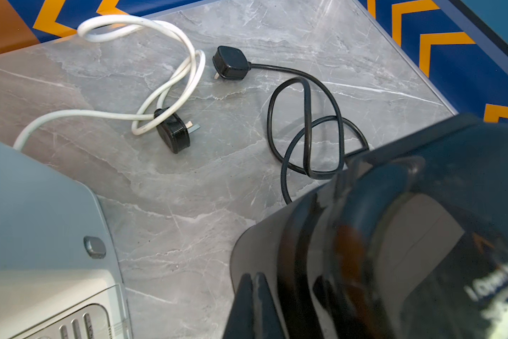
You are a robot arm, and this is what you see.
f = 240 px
Can I get the width of the plug at <232, 66>? Answer in a sentence.
The width across the plug at <232, 66> works out to 5.0 cm.
Estimate the distance between the camera and the plug at <232, 66>. Answer in a sentence.
From the lens, the plug at <232, 66> is about 31.5 cm away.
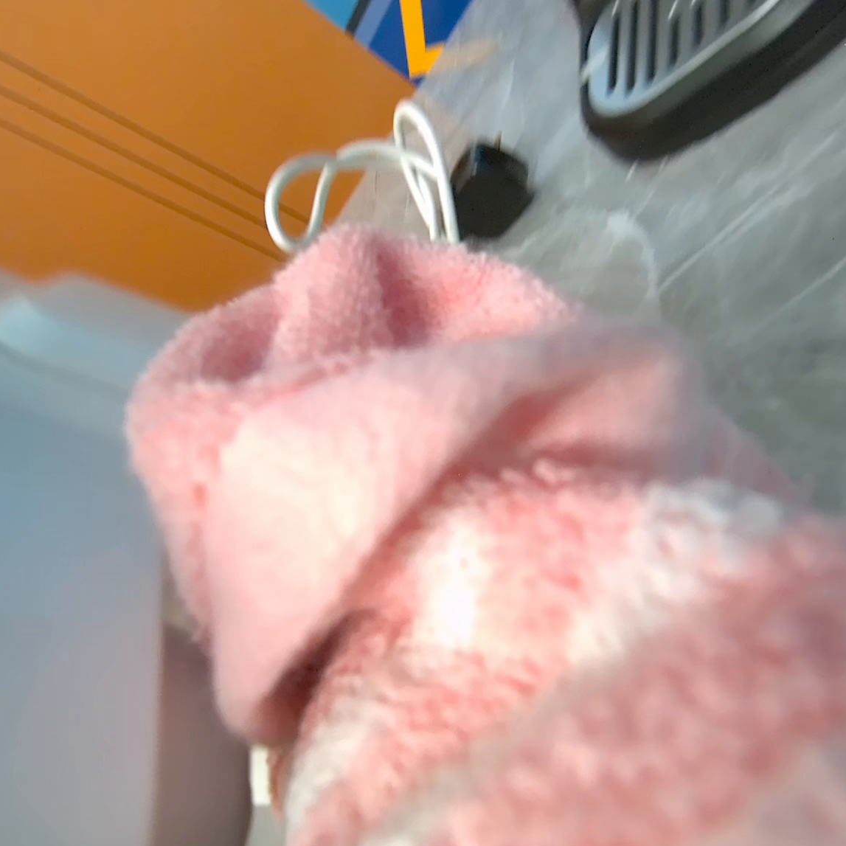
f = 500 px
Can I get the width of the black plug? Answer in a sentence.
The width across the black plug works out to 4.4 cm.
Estimate the distance between the camera and the black plug. Answer in a sentence.
From the lens, the black plug is about 29.4 cm away.
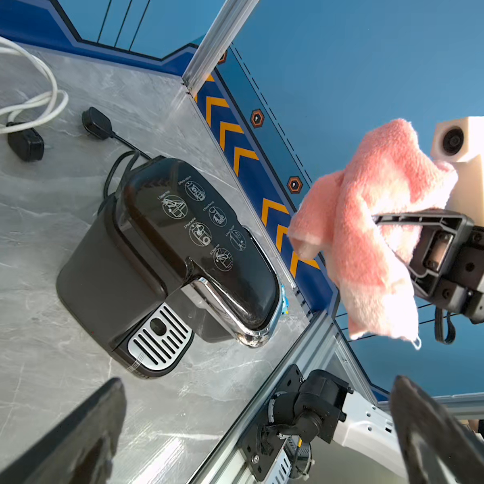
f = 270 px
Can I get the width of the black coffee machine? Answer in a sentence.
The width across the black coffee machine works out to 17.4 cm.
Estimate the distance between the camera and the pink cloth at <391, 180>. Answer in a sentence.
From the lens, the pink cloth at <391, 180> is about 18.2 cm away.
